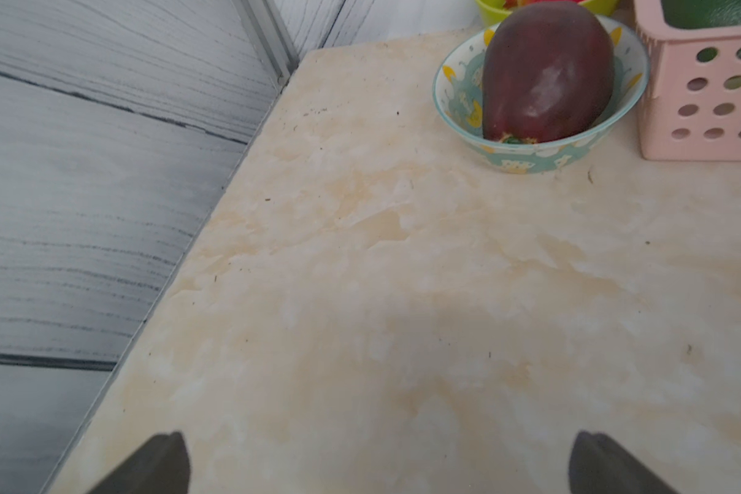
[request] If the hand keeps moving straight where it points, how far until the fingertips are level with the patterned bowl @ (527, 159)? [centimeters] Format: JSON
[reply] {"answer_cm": 15}
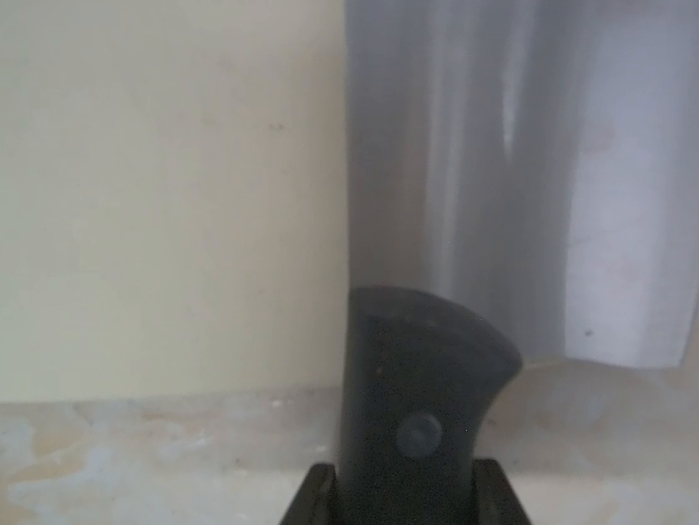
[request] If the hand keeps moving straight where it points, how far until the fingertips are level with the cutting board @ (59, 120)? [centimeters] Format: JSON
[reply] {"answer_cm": 1}
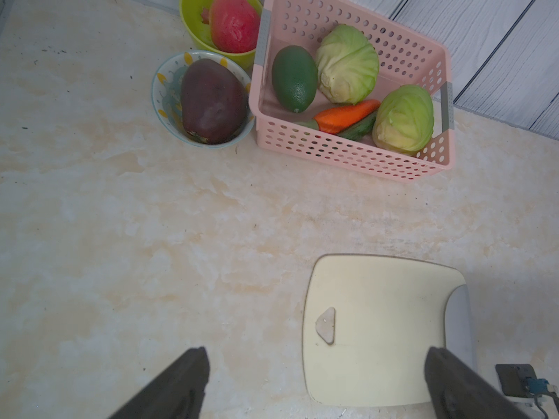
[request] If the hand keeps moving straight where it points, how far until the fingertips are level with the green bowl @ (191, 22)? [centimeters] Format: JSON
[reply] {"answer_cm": 33}
